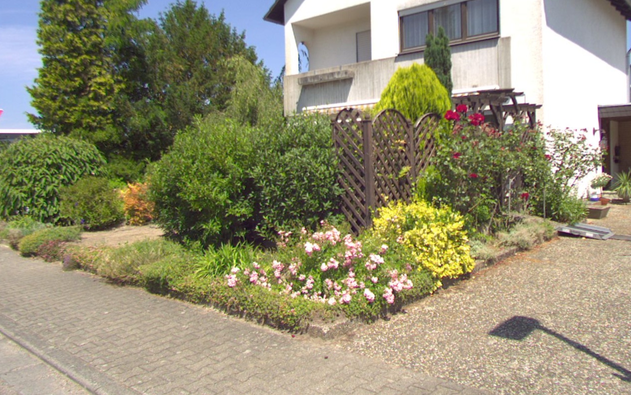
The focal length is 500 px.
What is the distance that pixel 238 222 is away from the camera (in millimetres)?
7107

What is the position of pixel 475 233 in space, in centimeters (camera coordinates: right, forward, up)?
(186, 567, -41)

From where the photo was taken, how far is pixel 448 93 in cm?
710

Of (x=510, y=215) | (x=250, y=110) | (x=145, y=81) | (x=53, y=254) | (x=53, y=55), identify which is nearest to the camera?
(x=53, y=254)

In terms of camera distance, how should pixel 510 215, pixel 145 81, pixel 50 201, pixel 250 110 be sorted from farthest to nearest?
pixel 145 81 > pixel 250 110 > pixel 50 201 > pixel 510 215

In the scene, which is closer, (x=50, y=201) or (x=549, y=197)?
(x=549, y=197)

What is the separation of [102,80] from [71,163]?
7.19 m

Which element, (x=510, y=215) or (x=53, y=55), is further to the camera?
(x=53, y=55)

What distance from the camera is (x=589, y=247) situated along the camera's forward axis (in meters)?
7.24

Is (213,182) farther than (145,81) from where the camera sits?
No

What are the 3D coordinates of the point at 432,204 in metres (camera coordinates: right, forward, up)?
(1.39, 5.83, -0.08)

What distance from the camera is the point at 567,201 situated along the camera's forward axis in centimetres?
912

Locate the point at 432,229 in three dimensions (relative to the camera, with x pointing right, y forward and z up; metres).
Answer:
(1.27, 5.29, -0.33)

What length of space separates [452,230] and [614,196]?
35.9 feet

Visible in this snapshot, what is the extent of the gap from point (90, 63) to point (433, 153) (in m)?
14.9

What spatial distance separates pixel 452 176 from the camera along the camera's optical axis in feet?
21.3

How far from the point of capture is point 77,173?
11.4 metres

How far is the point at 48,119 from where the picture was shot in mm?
17217

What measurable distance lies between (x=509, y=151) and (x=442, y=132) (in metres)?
1.38

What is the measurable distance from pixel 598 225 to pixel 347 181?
6.17 metres

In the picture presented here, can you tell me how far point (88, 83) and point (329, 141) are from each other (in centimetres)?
1518

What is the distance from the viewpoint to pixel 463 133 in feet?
21.6

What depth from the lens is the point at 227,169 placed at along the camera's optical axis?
7154mm
